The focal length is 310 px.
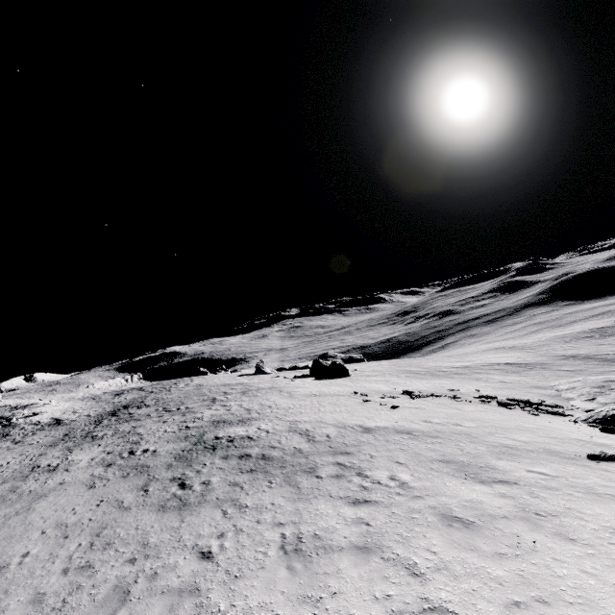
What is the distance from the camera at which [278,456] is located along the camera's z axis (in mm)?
14094

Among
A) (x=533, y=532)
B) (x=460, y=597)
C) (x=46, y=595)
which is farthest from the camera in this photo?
(x=46, y=595)

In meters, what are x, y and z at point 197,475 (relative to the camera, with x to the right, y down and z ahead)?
(-4.90, 7.47, 13.70)

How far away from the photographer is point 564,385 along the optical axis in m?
29.8

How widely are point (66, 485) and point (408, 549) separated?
691 inches

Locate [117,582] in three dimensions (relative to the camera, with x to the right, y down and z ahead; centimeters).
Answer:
(-472, 684, 764)

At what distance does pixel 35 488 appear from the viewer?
16547 millimetres

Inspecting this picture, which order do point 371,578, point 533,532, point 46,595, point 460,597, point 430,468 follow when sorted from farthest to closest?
1. point 430,468
2. point 46,595
3. point 533,532
4. point 371,578
5. point 460,597

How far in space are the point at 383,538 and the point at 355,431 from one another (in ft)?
29.3

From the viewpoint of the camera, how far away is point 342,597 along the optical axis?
595cm

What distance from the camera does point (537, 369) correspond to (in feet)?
129

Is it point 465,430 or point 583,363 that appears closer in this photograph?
point 465,430

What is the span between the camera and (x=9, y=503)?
15.3 meters

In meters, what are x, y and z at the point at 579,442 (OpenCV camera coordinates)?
(11.76, 5.83, 13.27)

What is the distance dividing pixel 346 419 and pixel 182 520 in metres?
10.9

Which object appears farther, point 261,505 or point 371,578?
point 261,505

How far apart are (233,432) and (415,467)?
11827mm

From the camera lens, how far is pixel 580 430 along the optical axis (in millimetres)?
16500

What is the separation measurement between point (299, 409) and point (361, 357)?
176 feet

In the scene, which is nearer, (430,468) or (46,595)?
(46,595)

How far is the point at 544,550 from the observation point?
6.42 m

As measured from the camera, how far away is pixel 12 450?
95.0 feet

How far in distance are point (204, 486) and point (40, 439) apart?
3022 cm
